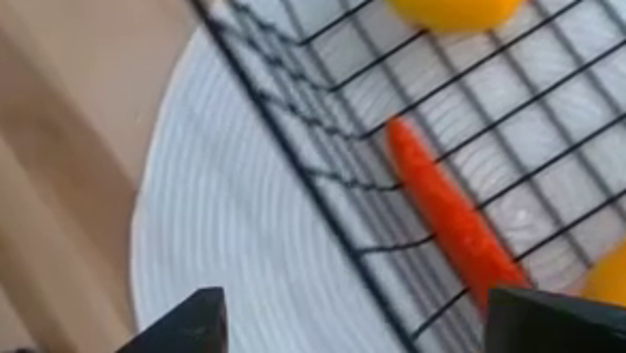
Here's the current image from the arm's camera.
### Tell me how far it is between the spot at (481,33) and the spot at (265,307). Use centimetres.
16.5 centimetres.

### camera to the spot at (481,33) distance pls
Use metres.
0.334 metres.

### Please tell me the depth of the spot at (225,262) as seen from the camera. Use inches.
12.9 inches.

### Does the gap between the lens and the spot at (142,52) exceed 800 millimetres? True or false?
False.

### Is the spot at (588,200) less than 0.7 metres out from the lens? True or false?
True.

